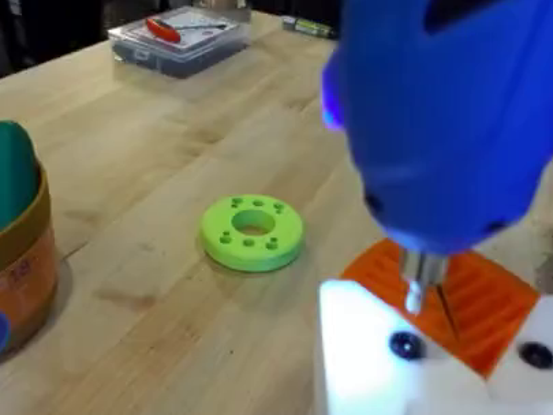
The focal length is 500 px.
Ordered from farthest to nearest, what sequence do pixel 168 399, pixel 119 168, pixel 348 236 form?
pixel 119 168 → pixel 348 236 → pixel 168 399

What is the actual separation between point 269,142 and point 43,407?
38.1 centimetres

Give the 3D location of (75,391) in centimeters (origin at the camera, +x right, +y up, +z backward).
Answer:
(-12.5, -11.5, -31.2)

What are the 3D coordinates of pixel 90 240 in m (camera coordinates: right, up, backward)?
(-0.157, -0.029, -0.428)

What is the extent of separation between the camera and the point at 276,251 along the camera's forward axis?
16.03 inches

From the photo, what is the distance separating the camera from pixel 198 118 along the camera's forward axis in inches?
24.92

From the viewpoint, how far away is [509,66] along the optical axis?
0.067 m

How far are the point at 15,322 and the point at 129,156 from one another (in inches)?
10.38

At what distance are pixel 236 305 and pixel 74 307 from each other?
0.118 m

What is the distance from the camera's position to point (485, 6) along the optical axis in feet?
0.214

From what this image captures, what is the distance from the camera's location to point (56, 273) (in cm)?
36.0

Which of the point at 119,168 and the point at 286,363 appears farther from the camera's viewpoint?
the point at 119,168

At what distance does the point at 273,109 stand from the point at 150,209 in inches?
10.44

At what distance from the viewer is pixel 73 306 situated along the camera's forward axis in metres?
0.367

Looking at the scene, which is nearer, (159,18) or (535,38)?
(535,38)

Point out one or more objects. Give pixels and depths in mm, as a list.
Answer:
- holder [225,247]: 407 mm

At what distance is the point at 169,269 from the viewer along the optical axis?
1.336 feet

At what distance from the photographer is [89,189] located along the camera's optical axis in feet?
1.608
